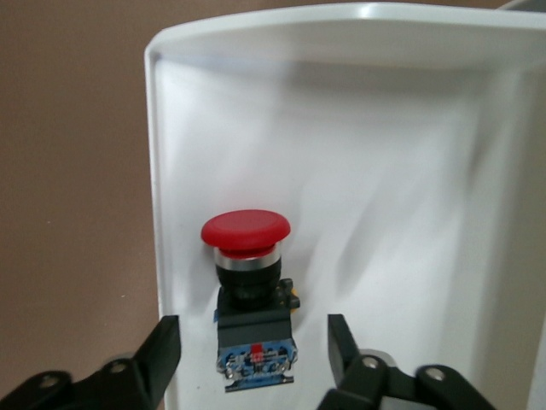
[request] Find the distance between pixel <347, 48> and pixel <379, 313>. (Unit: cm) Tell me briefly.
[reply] Looks like 13.5 centimeters.
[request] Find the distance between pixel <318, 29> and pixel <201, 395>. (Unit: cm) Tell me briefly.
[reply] Looks like 18.3 centimeters.
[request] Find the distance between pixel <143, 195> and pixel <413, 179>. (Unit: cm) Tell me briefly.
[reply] Looks like 23.6 centimeters.
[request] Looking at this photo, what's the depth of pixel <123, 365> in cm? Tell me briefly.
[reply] Looks like 11.0 centimeters.
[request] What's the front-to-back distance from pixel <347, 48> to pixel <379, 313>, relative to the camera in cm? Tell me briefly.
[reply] Estimated 5.7 centimeters.
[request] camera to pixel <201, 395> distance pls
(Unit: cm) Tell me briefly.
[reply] 17.8 centimeters from the camera.
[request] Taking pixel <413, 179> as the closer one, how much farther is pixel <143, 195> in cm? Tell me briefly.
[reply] That's about 13.9 centimeters.
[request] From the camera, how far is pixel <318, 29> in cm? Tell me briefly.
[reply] Depth: 10.5 centimeters.
